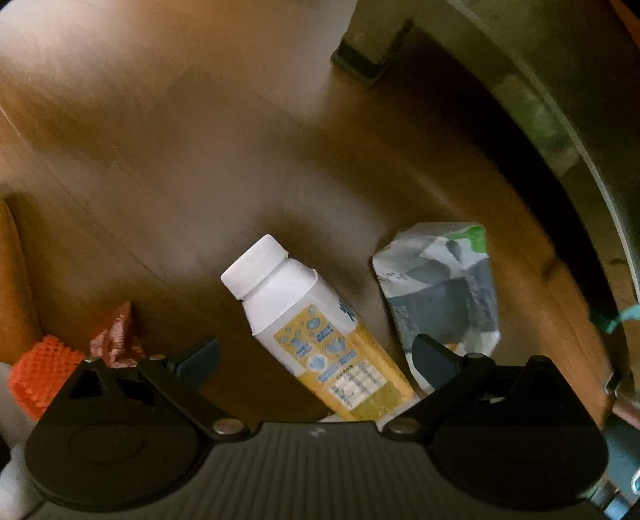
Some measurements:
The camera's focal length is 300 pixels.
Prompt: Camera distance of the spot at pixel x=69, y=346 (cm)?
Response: 19.2 cm

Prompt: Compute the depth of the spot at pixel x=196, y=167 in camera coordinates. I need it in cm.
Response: 18.8 cm

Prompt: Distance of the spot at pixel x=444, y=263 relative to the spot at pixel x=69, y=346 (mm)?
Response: 312 mm

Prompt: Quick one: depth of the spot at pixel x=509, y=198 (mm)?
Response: 213 mm

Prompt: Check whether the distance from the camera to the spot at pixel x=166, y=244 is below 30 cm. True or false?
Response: True

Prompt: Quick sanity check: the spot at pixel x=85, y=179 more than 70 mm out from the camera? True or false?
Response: True

